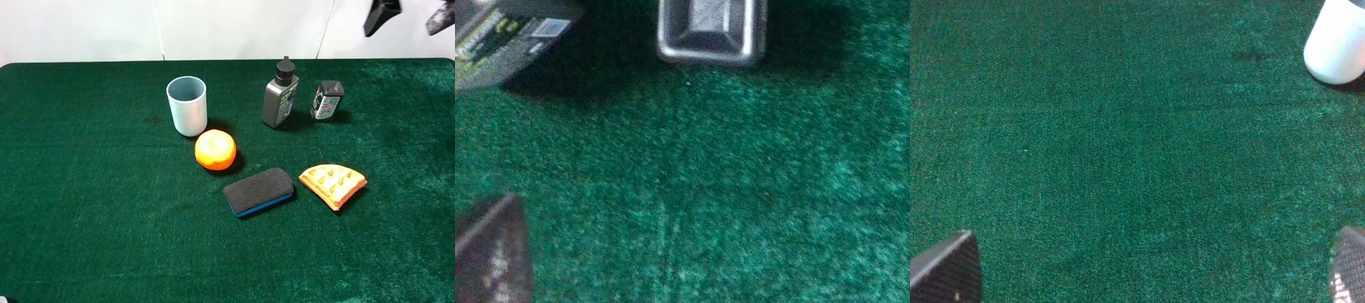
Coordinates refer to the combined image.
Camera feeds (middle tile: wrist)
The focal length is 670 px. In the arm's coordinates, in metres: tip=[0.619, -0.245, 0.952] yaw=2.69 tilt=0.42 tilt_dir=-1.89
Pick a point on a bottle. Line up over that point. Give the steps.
Bottle: at (474, 16)
Going straight down, the gripper lands at: (796, 133)
Gap right in the image ≈ -0.115 m
Gap up in the image ≈ 0.052 m
Image right, in the arm's axes = (cos(yaw), sin(yaw)) = (cos(2.69), sin(2.69)) = (-0.900, 0.436)
Image up, in the arm's axes = (-sin(yaw), cos(yaw)) = (-0.436, -0.900)
Move = gap right * image right + gap up * image up = -0.115 * (-0.900, 0.436) + 0.052 * (-0.436, -0.900) = (0.081, -0.097) m
Goal = tip + move = (0.619, -0.245) + (0.081, -0.097) = (0.700, -0.342) m
Distance to move = sqrt(0.081^2 + (-0.097)^2) = 0.126 m
Already lined up (within 0.02 m)? 0.126 >= 0.02, so no
